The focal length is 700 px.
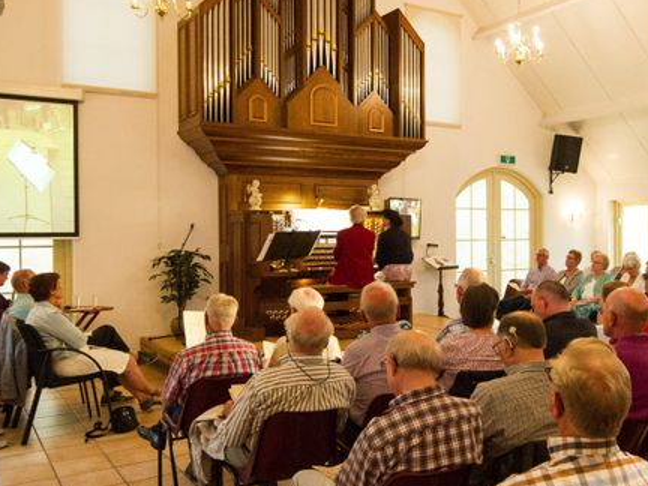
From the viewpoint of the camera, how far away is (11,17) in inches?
318

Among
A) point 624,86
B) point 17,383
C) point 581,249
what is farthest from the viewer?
point 581,249

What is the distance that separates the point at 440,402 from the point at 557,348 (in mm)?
1827

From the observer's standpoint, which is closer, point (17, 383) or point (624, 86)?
point (17, 383)

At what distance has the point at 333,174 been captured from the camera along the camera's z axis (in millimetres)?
9183

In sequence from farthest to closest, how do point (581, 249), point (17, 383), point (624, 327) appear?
point (581, 249) → point (17, 383) → point (624, 327)

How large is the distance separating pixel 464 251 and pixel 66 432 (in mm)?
7066

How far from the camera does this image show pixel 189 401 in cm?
376

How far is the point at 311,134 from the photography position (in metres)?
8.50

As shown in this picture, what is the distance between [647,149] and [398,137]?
4.58 m

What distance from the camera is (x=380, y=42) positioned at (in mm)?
9131

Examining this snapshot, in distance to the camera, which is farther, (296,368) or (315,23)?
(315,23)

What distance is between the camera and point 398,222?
7925 millimetres

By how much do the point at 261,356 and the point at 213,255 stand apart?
5047 millimetres

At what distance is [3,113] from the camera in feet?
26.3

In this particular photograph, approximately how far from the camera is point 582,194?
12.0 metres

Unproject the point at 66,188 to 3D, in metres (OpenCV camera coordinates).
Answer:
(-2.81, -0.62, 8.35)

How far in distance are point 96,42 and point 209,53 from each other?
1349 millimetres

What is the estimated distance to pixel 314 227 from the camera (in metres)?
9.11

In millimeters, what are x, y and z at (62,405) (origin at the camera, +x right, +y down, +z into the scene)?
(-2231, 1412, 6553)

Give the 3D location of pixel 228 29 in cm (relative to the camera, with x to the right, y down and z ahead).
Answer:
(-104, -246, 827)

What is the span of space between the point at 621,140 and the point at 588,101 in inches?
37.6

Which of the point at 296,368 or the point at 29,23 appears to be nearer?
the point at 296,368
